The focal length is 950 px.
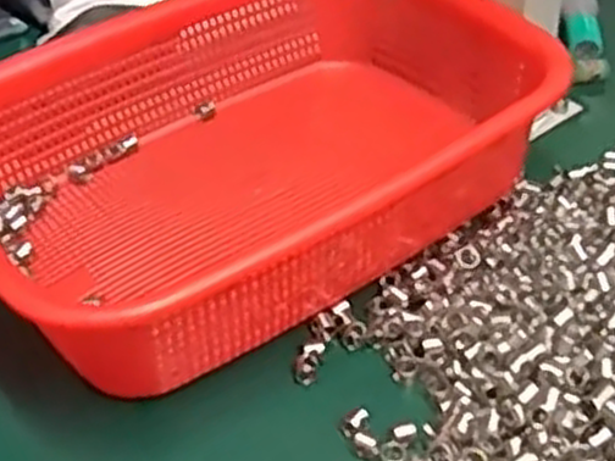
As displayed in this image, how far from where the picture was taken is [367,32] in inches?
22.41

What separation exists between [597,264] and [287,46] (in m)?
0.248

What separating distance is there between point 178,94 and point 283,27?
0.246 ft

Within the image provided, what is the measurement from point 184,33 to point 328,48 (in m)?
0.093

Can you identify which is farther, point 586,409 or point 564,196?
point 564,196

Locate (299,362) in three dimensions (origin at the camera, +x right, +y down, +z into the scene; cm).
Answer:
(-0.3, 5.7, 41.0)

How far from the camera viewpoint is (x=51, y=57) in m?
0.494

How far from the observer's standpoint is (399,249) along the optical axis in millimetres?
445

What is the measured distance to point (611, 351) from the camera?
363mm

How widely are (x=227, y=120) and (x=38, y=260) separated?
5.71 inches

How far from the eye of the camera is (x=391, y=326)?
16.61 inches

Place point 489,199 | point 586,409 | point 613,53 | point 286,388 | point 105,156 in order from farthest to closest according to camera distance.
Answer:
point 613,53 → point 105,156 → point 489,199 → point 286,388 → point 586,409

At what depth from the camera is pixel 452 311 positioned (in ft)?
1.358

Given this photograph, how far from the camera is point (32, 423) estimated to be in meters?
0.405

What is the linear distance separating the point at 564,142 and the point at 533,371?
210 mm

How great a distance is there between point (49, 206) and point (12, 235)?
0.034 metres

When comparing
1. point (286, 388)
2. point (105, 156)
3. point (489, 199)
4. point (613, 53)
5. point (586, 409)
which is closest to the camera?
point (586, 409)

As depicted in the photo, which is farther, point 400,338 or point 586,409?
point 400,338

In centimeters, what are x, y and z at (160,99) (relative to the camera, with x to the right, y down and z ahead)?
(-8.4, -7.5, 53.9)

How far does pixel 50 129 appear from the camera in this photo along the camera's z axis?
505 mm

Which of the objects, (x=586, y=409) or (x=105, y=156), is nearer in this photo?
(x=586, y=409)

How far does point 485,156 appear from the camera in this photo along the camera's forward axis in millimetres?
468

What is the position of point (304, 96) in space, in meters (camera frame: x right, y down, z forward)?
(-0.002, -0.081, 0.569)
